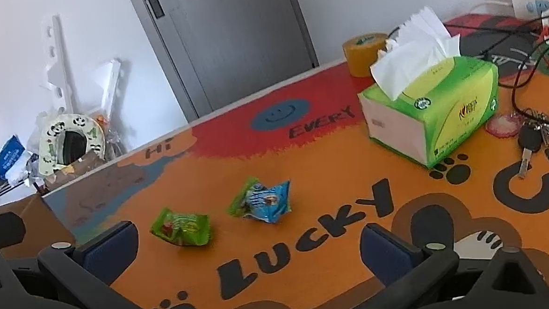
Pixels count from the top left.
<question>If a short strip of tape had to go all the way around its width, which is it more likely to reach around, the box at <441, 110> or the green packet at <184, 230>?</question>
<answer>the green packet</answer>
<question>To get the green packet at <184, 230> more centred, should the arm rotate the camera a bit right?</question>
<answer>no</answer>
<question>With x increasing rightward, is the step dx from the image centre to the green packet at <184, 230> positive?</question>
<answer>no</answer>
